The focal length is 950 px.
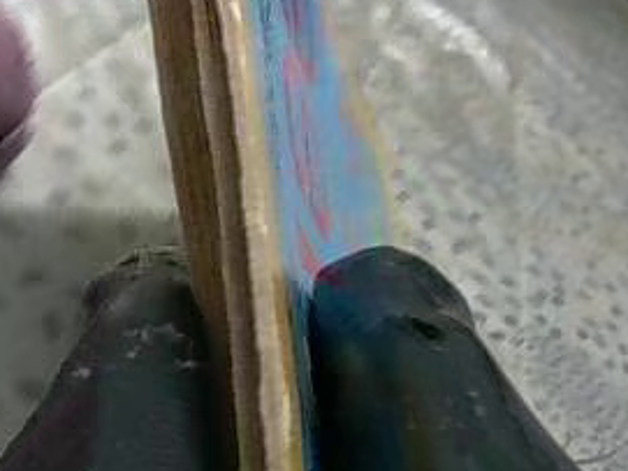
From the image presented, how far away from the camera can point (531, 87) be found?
0.576 meters

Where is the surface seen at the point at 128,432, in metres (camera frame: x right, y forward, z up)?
(-0.013, 0.064, -0.014)

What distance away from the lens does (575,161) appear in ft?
1.686

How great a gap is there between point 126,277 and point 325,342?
2.0cm

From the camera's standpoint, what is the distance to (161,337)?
74 millimetres

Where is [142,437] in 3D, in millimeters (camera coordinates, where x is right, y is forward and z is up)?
(-12, 64, -14)

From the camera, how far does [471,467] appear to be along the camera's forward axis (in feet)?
0.208

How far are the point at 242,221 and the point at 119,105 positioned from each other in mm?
218

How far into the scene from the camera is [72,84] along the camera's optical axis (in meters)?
0.272

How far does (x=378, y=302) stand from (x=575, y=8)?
850 mm

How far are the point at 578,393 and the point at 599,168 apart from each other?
0.771 feet

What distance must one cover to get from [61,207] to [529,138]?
324 millimetres

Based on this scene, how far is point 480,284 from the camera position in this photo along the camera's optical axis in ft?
1.106

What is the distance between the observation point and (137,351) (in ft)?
0.234

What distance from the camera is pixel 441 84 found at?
1.572 ft

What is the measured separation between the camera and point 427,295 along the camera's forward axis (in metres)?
0.081

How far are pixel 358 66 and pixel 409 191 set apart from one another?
0.093 metres

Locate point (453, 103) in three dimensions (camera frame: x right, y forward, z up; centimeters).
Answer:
(6.6, 46.9, 6.4)
